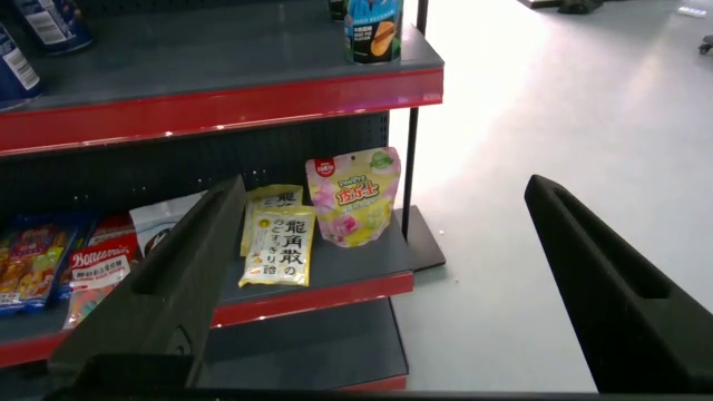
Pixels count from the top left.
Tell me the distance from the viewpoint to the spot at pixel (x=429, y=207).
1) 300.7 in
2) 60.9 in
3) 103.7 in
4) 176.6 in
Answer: 2
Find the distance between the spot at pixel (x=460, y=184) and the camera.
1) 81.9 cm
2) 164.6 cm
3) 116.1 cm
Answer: 2
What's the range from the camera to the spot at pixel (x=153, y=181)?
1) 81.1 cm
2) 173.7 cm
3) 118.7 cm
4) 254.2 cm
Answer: 1
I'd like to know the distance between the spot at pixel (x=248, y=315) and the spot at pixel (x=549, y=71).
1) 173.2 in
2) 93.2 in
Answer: 2
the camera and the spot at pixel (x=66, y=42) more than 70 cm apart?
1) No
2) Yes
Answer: 1
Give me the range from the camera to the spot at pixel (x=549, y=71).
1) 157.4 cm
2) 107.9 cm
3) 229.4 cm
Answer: 3
